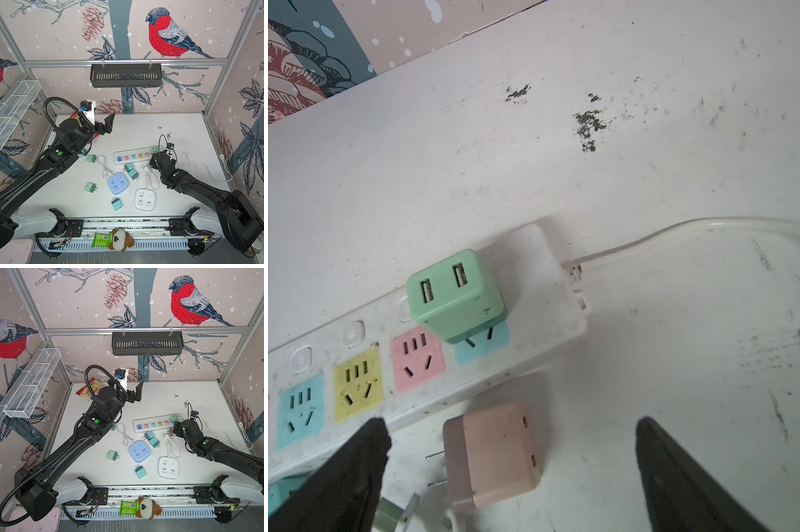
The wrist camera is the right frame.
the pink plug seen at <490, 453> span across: 4.9 cm
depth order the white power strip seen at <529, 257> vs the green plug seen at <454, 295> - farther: The white power strip
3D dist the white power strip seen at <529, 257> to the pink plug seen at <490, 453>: 10.5 cm
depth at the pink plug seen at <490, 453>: 15.7 cm
